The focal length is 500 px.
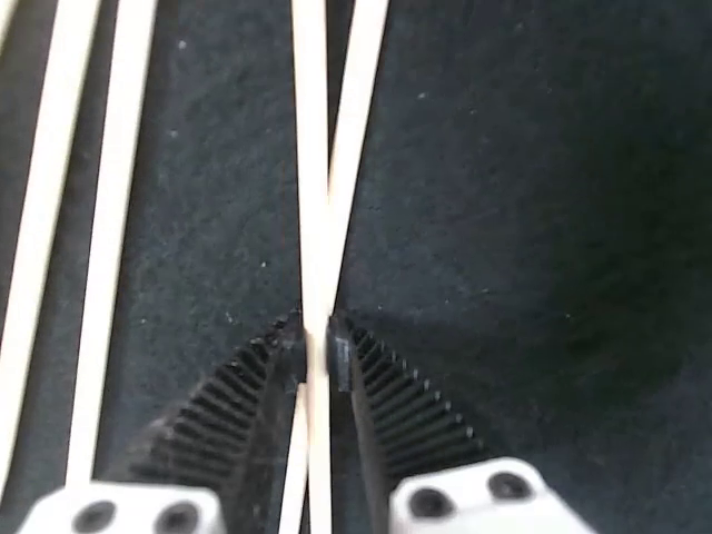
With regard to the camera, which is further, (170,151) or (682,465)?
(682,465)

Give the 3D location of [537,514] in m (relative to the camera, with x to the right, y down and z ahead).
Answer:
(0.026, 0.035, 0.070)

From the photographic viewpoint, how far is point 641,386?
0.130 meters

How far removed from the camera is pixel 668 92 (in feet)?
0.334

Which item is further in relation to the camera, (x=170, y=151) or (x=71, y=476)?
(x=71, y=476)

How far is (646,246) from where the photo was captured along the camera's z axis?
115 millimetres

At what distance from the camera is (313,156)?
104mm

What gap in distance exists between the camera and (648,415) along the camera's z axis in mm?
134

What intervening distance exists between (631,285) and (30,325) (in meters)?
0.140

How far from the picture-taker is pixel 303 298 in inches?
4.62

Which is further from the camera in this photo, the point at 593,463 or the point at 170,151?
the point at 593,463

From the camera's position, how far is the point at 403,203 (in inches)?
4.28

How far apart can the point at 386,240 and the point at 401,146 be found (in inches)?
0.83

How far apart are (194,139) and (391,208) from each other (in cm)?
4.3

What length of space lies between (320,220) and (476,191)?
3.4 centimetres

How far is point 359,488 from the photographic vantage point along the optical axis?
5.54 inches

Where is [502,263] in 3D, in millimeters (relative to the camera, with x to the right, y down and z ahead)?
(35, 1, 115)

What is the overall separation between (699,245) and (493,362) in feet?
0.175

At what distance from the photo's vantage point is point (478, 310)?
120mm

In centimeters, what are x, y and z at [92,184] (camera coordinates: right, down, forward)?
(-5.3, -1.6, 10.5)

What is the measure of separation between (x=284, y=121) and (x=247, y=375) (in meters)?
0.052
